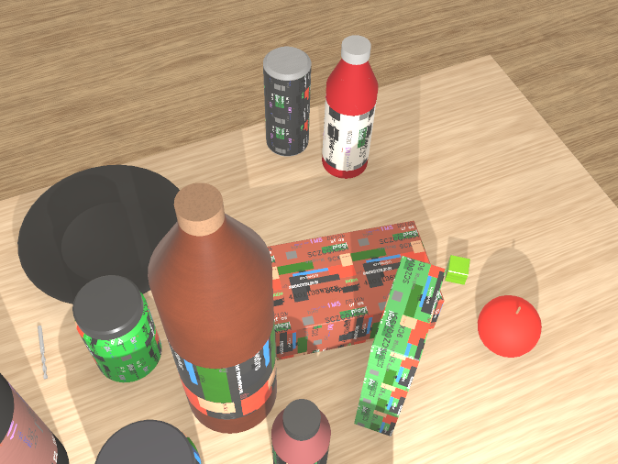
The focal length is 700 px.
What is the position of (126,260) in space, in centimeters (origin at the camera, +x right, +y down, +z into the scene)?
(-20.0, 3.2, 76.6)

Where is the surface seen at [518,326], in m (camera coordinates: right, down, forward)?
(0.204, 0.092, 0.673)

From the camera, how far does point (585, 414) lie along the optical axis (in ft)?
2.239

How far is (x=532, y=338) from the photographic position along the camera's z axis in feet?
2.223

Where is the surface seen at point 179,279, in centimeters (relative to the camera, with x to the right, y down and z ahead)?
(-8.6, 3.1, 46.1)

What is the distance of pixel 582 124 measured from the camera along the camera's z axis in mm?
2157

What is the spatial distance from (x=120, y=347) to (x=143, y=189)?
0.799 ft

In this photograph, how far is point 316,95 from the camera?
2.198m

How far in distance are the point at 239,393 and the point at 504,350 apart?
270mm

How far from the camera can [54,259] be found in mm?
761

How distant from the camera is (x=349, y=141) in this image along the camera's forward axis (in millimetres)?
788

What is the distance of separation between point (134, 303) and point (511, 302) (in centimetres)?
36.3

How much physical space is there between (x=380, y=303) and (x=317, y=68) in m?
1.702

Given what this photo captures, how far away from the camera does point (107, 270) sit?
0.759m

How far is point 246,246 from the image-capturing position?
47.1 centimetres

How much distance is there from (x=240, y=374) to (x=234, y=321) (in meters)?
0.092

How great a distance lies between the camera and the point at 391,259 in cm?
70.5
